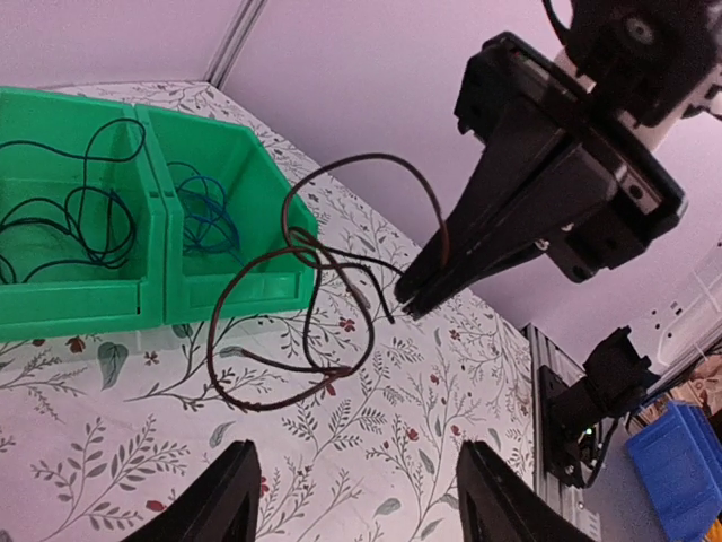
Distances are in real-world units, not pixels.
Between the point at (75, 110) and the point at (208, 18), how far is it?
Answer:
42.4 cm.
The point at (208, 18) is how far from the camera?
Answer:
52.0 cm.
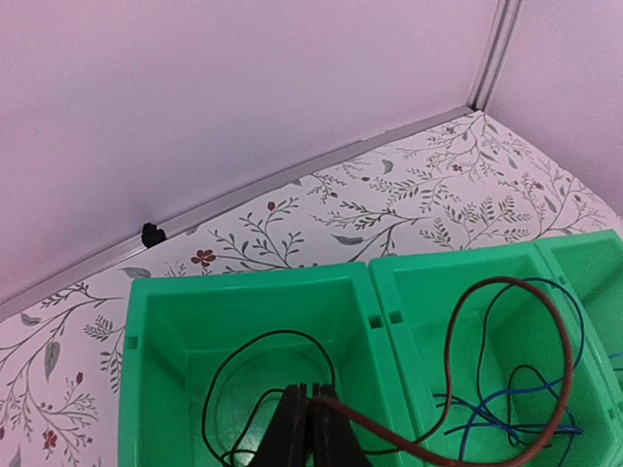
Between the point at (416, 378) and the point at (430, 329), how far is it?
Answer:
10.7 cm.
The point at (172, 143) is how far from the camera?
Answer:
25.7 cm.
